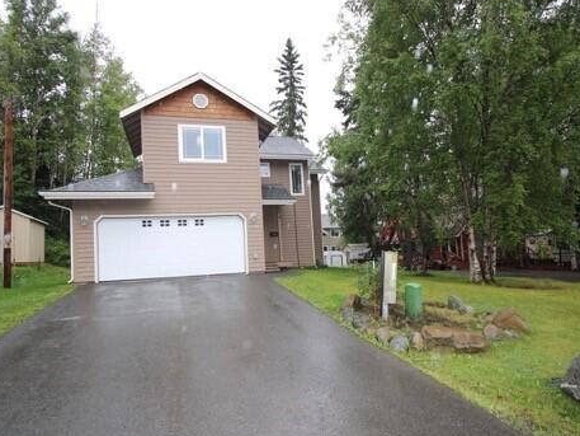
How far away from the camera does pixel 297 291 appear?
10071mm

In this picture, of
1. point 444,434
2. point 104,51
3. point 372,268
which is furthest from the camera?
point 104,51

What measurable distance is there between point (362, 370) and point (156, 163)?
37.6 feet

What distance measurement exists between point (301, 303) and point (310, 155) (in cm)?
1251

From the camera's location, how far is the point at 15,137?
2594cm

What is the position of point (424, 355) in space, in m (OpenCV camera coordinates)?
(1.84, 1.88, 5.35)

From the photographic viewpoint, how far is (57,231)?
26.1 m

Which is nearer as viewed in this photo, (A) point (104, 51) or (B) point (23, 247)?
(B) point (23, 247)

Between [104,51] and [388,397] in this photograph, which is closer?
[388,397]

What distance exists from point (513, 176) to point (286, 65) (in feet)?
106

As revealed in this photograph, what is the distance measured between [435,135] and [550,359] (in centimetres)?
912

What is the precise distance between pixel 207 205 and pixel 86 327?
25.6ft

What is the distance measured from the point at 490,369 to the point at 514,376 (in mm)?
300

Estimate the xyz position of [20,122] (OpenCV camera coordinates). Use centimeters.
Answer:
(-1803, -634, 2667)

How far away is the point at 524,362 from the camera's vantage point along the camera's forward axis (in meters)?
5.00

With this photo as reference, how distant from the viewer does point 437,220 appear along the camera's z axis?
637 inches

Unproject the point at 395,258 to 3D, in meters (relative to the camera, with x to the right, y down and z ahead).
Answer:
(1.84, 0.72, 6.87)

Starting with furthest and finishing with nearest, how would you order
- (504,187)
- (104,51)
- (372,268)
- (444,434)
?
(104,51), (504,187), (372,268), (444,434)

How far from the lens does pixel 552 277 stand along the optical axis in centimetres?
1737

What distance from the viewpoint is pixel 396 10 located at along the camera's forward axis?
41.6 ft

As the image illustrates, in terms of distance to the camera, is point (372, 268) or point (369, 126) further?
point (369, 126)

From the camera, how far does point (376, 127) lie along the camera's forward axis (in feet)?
43.5

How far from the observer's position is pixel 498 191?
11963 millimetres
